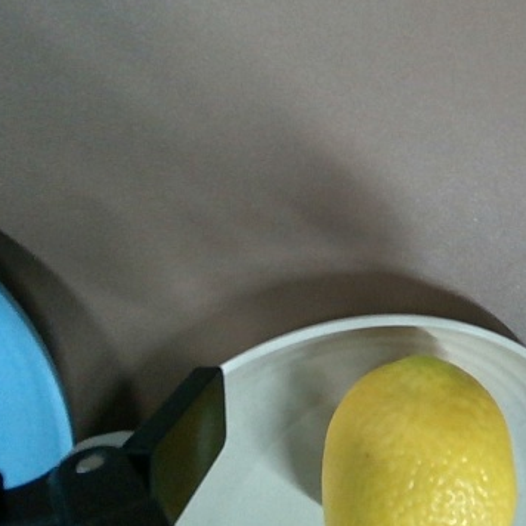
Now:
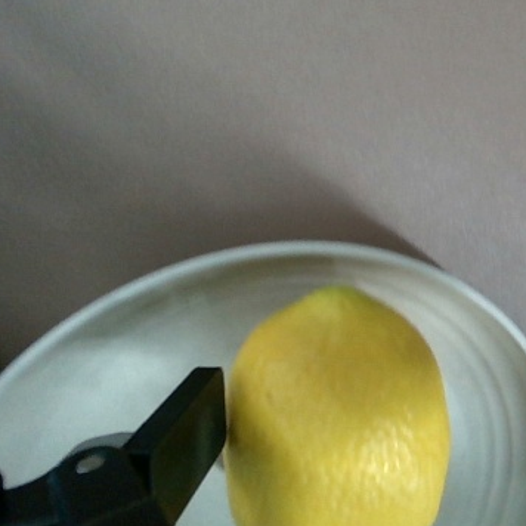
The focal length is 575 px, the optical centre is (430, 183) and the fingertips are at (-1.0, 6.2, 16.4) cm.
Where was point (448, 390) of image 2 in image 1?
[515, 451]
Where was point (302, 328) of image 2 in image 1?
[394, 396]
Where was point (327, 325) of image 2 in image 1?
[416, 395]
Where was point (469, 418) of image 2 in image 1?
out of view
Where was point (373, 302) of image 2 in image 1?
[454, 370]
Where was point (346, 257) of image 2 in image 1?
[428, 328]
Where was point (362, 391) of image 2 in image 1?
[446, 457]
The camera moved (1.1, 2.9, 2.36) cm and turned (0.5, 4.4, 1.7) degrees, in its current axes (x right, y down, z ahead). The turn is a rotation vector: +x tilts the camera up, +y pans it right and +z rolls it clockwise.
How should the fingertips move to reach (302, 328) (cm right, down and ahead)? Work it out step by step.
Same point in image 1: (394, 396)
Lens distortion: small
Without the rotation = (394, 396) rotated by (-0.5, -4.4, -1.7) degrees = (356, 405)
Disparity in y = 405 - 328 = 77 px
Pixels from centre = 405 - 183 = 222 px
Depth = (focal length * move down - pixels from centre * move ahead) / disparity = (575 * 2.9 - 222 * 2.36) / 77 = (1667.5 - 523.92) / 77 = 1143.58 / 77 = 14.9 cm
Right of the camera = (x - centre x) * depth / focal length = (302 - 430) * 14.9 / 575 = -3.3 cm
Down from the camera = (y - centre y) * depth / focal length = (328 - 183) * 14.9 / 575 = 3.8 cm
From the fingertips = (right, down, depth) - fingertips = (-3.3, 3.8, 14.9) - (-1.0, 6.2, 16.4) = (-2.3, -2.4, -1.5) cm
Between the fingers? no
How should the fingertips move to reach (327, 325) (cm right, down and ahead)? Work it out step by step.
Same point in image 1: (416, 395)
Lens distortion: small
Without the rotation = (416, 395) rotated by (-0.5, -4.4, -1.7) degrees = (378, 403)
Disparity in y = 403 - 325 = 78 px
Pixels from centre = 403 - 183 = 220 px
Depth = (focal length * move down - pixels from centre * move ahead) / disparity = (575 * 2.9 - 220 * 2.36) / 78 = (1667.5 - 519.2) / 78 = 1148.3 / 78 = 14.7 cm
Right of the camera = (x - centre x) * depth / focal length = (327 - 430) * 14.7 / 575 = -2.6 cm
Down from the camera = (y - centre y) * depth / focal length = (325 - 183) * 14.7 / 575 = 3.6 cm
From the fingertips = (right, down, depth) - fingertips = (-2.6, 3.6, 14.7) - (-1.0, 6.2, 16.4) = (-1.6, -2.6, -1.7) cm
Between the fingers? no
